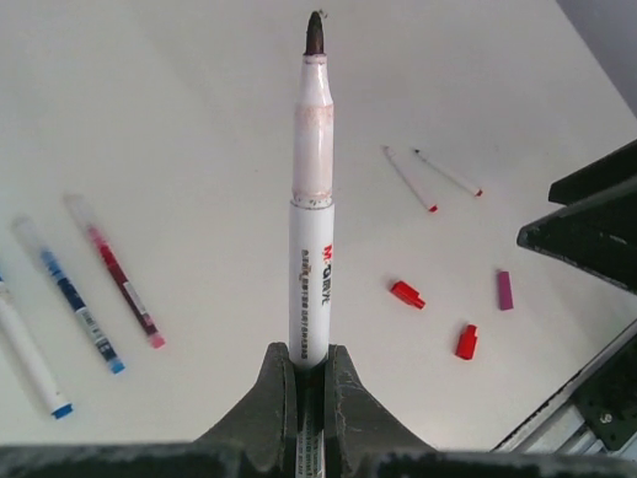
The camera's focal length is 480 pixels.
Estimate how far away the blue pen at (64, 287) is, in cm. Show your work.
Physical size ≈ 14.7 cm
Endpoints: (19, 219), (120, 371)
Apparent size = √((120 − 19)² + (371 − 219)²) = 182 px
Distance = focal length × physical size / apparent size = 480 × 14.7 / 182 = 38.8 cm
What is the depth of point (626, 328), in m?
0.54
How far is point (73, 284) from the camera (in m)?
0.38
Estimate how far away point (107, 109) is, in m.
0.42
